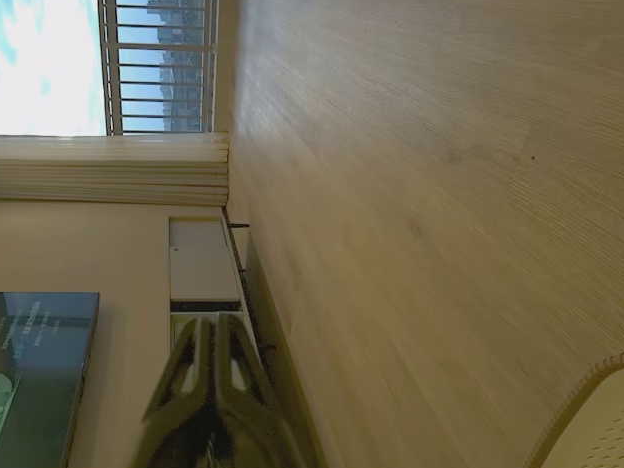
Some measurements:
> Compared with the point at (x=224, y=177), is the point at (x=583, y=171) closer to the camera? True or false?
True.
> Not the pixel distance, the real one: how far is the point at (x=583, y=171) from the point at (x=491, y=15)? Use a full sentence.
Measured in 3D, the distance from the point at (x=583, y=171) to the point at (x=491, y=15) is 0.31 m.
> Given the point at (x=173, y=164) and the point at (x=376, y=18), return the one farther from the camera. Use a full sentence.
Seen from the camera, of the point at (x=173, y=164) and the point at (x=376, y=18) the further one is the point at (x=173, y=164).
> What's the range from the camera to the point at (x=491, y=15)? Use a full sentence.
In camera coordinates, the point at (x=491, y=15) has a depth of 0.83 m.
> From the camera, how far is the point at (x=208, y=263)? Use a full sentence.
The picture puts the point at (x=208, y=263) at a depth of 2.42 m.
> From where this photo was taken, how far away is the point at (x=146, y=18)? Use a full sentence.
The point at (x=146, y=18) has a depth from the camera of 3.83 m.
